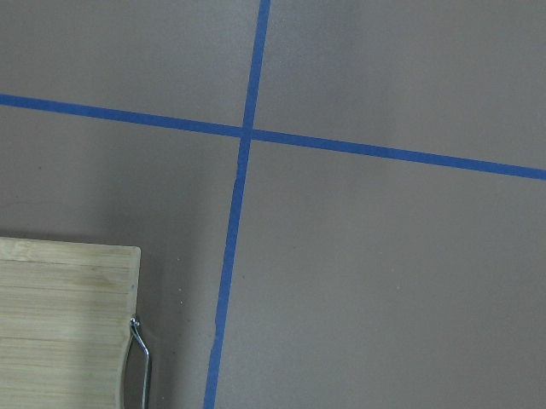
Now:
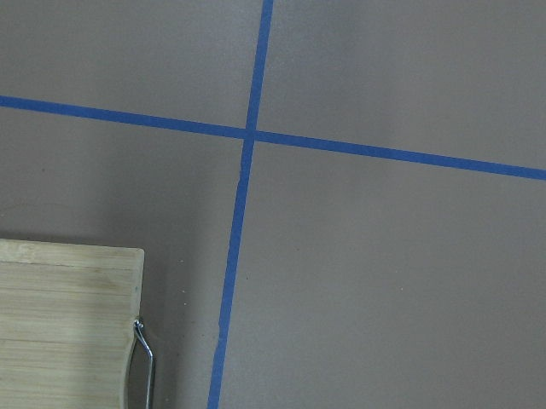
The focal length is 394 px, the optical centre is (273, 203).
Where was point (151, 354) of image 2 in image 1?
[147, 352]
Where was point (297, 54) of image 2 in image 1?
[294, 52]
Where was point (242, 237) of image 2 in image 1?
[239, 235]
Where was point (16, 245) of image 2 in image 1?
[12, 243]
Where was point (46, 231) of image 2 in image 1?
[42, 229]
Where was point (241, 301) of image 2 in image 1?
[238, 299]
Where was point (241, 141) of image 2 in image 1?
[238, 139]
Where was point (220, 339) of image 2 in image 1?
[216, 337]
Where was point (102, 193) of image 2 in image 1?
[99, 192]
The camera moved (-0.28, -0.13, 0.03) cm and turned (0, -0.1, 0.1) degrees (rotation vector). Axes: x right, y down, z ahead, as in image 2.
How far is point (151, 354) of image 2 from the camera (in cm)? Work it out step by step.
In image 1: (147, 352)
Lens distortion: small
Without the rotation = (147, 352) rotated by (0, 0.1, -0.1) degrees = (148, 352)
Parallax in x = 148 − 151 = -3 px, too small to triangulate
Depth ≈ 36.2 cm
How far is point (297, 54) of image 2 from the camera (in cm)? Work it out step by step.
In image 1: (294, 52)
Lens distortion: small
Without the rotation = (294, 52) rotated by (0, 0.1, -0.1) degrees = (294, 52)
Parallax in x = 294 − 297 = -3 px, too small to triangulate
Depth ≈ 38.8 cm
